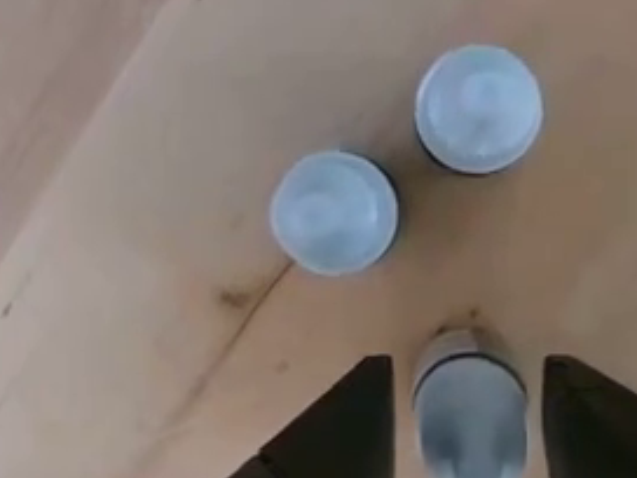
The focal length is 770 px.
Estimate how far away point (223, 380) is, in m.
0.14
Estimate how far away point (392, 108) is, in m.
0.14
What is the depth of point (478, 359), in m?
0.11
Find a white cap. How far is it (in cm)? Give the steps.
Pixel: (333, 209)
Edges: (290, 168), (380, 257)
Size in the image = √((380 - 290)² + (257 - 168)²) = 127 px
Physical size ≈ 1.7 cm
Distance = focal length × physical size / size in the image = 770 × 1.7 / 127 = 10.3 cm
